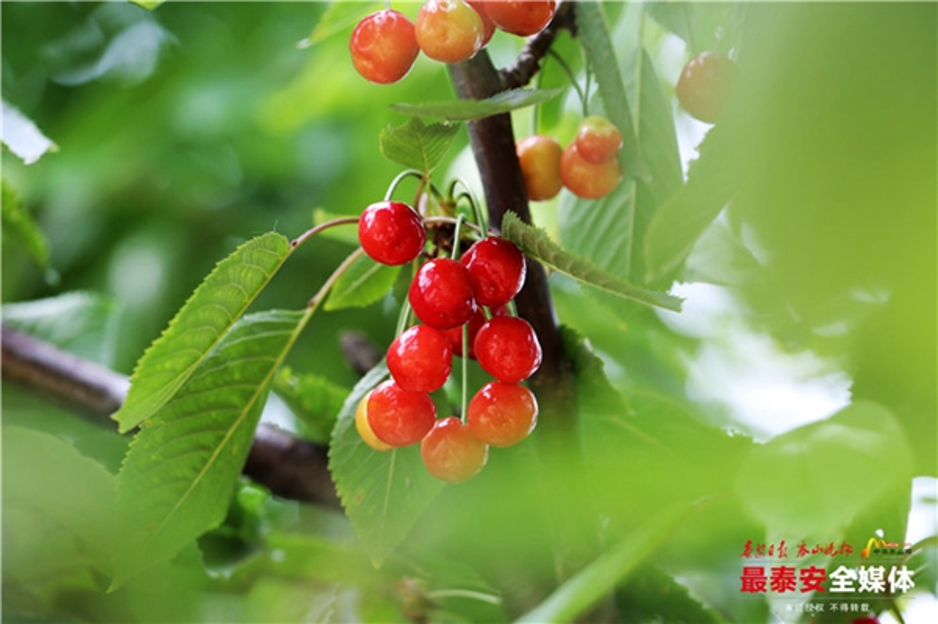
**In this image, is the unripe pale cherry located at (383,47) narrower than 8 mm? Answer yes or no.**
no

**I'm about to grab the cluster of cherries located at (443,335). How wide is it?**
about 43 mm

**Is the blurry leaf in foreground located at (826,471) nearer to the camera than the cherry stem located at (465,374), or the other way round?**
the blurry leaf in foreground

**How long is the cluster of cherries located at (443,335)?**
about 79 mm

